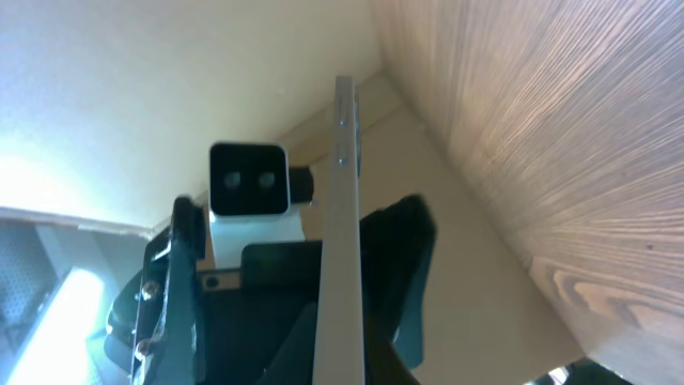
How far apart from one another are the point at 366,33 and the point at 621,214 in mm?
568

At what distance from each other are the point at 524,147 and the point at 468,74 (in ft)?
0.384

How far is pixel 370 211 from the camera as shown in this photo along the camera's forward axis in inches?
31.99

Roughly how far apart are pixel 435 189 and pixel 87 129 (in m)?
0.679

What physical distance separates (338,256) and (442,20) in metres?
0.438

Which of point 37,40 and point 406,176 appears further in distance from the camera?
point 406,176

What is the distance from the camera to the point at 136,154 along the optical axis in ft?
2.231

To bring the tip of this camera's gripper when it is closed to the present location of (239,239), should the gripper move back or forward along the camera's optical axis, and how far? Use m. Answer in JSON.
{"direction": "forward", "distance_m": 0.084}

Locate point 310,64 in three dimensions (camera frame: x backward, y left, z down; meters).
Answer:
(-0.716, 0.058, -0.263)

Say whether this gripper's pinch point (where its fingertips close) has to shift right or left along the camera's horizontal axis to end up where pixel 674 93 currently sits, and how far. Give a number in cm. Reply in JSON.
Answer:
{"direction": "right", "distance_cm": 20.5}

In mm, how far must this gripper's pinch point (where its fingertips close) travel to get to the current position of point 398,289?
30

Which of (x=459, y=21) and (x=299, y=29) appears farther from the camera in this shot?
(x=299, y=29)

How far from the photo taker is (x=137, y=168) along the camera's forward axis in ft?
2.372

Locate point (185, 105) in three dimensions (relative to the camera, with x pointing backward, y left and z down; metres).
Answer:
(-0.636, 0.282, -0.159)

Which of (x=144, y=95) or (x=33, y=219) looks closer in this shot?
(x=144, y=95)

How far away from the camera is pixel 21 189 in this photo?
0.607 m

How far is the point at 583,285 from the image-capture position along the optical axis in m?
0.503

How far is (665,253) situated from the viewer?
0.301 meters

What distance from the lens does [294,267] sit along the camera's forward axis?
163 millimetres

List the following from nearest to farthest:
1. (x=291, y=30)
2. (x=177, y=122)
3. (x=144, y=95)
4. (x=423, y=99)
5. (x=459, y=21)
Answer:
(x=459, y=21) < (x=144, y=95) < (x=291, y=30) < (x=177, y=122) < (x=423, y=99)

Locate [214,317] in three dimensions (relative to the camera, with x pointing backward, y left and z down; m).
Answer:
(-0.144, 0.052, 0.052)

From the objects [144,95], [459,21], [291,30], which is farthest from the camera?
[291,30]

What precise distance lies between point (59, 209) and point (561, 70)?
2.892ft

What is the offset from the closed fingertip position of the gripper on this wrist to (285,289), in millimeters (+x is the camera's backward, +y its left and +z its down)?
(-65, 24, 10)

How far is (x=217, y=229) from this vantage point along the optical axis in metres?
0.177

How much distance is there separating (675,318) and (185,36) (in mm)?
687

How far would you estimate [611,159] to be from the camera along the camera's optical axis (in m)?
0.294
